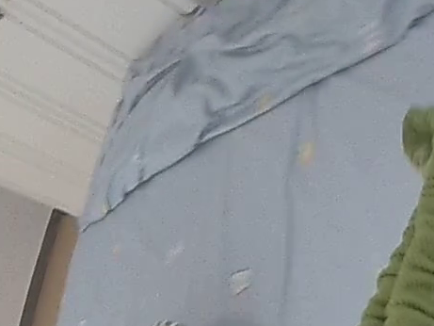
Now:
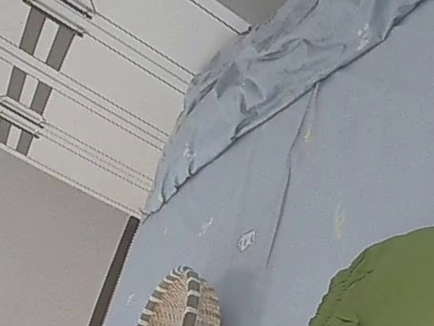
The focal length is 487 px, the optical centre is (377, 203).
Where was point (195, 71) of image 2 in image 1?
[132, 56]
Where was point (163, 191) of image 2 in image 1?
[107, 199]
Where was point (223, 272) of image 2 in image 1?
[214, 318]
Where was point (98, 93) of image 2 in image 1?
[19, 81]
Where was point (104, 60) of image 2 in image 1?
[25, 44]
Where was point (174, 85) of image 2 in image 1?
[107, 70]
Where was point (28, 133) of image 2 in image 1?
out of view
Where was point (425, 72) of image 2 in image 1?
out of view
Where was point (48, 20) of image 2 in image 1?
out of view
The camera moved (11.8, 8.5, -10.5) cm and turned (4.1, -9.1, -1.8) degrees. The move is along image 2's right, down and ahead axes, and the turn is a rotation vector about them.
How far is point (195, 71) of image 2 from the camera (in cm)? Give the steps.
Match in image 1: (132, 56)
Lens distortion: too large to triangulate
Depth by eye ≈ 159.1 cm
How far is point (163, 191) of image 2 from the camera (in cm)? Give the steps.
Match in image 1: (107, 199)
Lens distortion: too large to triangulate
Depth by eye ≈ 127.2 cm
